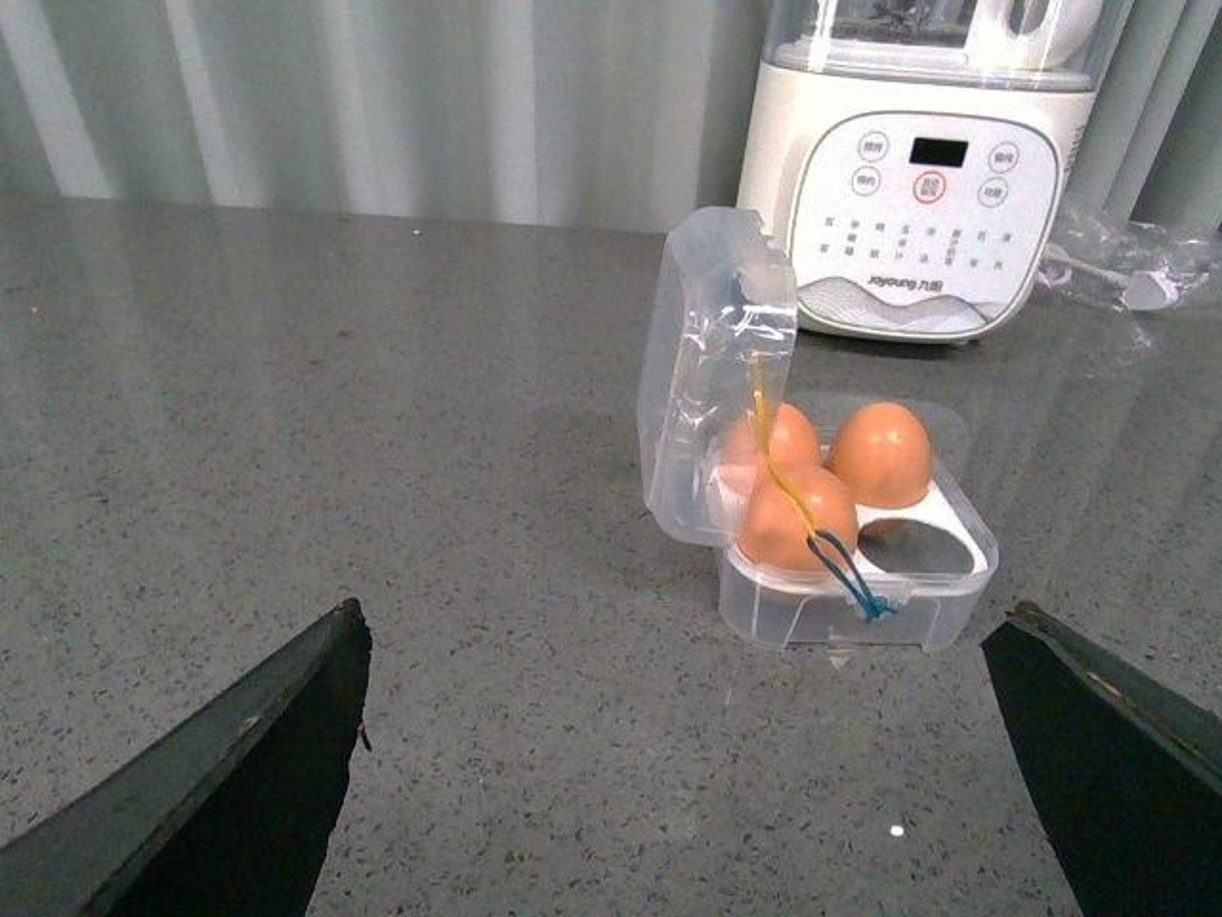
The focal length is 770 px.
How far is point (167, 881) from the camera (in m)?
0.062
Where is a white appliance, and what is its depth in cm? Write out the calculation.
Position in the image: (919, 125)
Edges: (743, 170), (1068, 170)
Apparent size = 1068 - 743 = 325 px
Real size: about 19.4 cm
Depth = focal length * real size / apparent size = 770 * 19.4 / 325 = 46.0 cm
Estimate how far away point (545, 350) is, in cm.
49.3
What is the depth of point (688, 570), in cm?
31.1
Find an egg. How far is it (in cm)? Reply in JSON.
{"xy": [770, 535], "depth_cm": 26.1}
